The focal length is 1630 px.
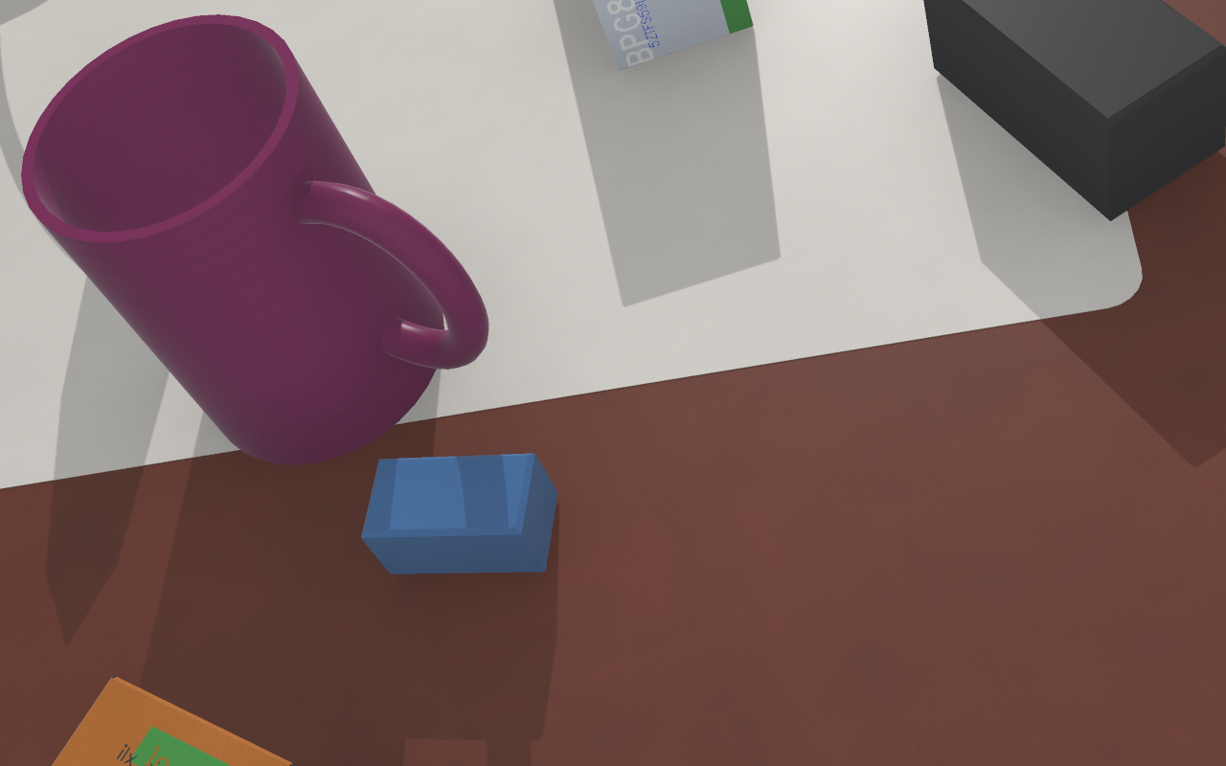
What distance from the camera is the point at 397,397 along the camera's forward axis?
0.429 meters

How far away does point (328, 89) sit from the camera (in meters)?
0.517

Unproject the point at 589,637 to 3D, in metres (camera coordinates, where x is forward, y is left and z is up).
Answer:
(0.383, 0.005, -0.060)

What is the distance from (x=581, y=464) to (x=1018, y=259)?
0.121m

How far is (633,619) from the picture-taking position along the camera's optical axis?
15.05 inches

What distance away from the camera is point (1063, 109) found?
0.394 m

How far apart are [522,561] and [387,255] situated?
86 mm

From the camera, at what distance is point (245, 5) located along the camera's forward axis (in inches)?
21.76

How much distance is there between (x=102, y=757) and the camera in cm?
30.9

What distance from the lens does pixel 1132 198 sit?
40.5 centimetres

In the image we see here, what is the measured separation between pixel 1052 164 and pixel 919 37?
65 millimetres

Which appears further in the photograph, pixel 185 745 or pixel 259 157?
pixel 259 157

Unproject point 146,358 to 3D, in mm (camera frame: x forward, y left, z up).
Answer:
(472, 135, 7)

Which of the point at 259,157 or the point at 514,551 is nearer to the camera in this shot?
the point at 259,157

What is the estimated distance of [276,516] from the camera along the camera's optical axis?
1.403 ft

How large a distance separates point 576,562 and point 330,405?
3.01 inches

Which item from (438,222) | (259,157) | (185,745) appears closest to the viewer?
(185,745)
